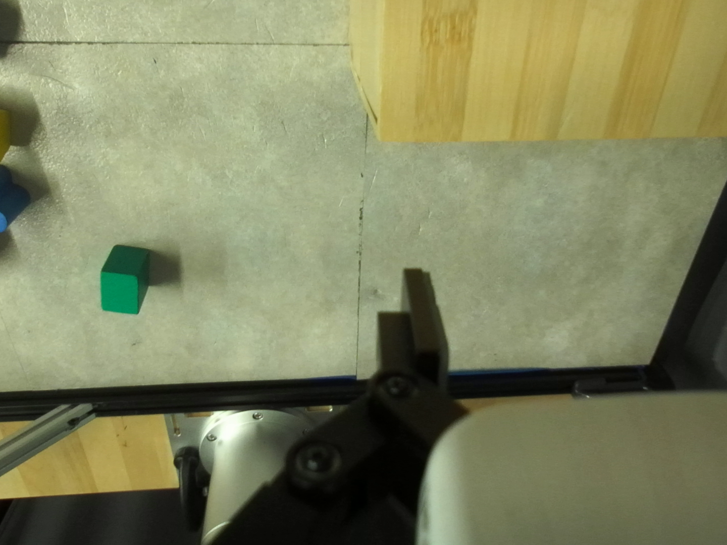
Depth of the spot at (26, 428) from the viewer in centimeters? 45.9
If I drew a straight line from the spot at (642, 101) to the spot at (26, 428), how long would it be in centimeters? 51.5
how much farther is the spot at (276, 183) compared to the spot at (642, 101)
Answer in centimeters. 17.3
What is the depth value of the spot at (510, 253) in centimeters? 47.2
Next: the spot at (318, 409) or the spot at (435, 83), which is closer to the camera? spot at (435, 83)
